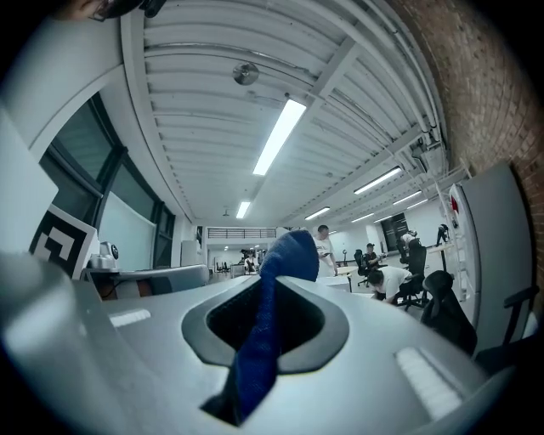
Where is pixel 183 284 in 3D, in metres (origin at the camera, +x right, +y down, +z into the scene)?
(-0.091, 0.074, 0.106)

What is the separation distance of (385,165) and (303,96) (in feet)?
8.394

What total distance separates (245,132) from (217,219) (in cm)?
354.5

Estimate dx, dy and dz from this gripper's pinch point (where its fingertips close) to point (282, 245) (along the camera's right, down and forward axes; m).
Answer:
(0.018, -0.022, 0.012)

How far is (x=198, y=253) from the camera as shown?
3.187 meters

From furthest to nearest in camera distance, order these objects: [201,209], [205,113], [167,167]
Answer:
[201,209] > [167,167] > [205,113]

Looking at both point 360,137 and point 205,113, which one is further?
point 360,137

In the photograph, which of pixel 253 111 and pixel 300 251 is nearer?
pixel 300 251

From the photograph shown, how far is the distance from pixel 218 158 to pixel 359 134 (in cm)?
229.1

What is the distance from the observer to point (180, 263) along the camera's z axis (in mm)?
2772

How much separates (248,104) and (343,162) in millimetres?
2024

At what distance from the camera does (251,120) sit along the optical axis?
1355mm

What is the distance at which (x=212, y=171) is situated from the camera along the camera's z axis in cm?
215.1

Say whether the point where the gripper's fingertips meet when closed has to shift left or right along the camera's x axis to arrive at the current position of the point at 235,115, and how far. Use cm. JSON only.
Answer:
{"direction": "left", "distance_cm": 42.3}

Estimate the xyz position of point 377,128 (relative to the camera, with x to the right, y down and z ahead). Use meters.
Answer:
(1.657, -1.313, 1.426)

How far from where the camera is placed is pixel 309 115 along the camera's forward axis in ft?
3.799

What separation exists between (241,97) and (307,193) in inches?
107.79

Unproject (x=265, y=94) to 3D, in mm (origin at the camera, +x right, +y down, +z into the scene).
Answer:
(-62, -1255, 1068)

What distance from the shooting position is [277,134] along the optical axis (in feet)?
4.035

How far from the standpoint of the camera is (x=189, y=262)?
2.875 meters

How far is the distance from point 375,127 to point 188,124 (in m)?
2.633

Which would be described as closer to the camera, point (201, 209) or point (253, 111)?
point (253, 111)

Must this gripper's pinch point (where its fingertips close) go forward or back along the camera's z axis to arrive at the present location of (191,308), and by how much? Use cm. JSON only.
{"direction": "back", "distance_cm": 4.9}

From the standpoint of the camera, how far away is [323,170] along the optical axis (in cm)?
247.2

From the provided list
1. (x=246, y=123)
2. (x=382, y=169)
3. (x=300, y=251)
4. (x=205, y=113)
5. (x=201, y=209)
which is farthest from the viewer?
(x=201, y=209)

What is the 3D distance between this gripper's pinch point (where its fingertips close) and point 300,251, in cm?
4.2

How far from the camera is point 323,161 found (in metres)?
2.208
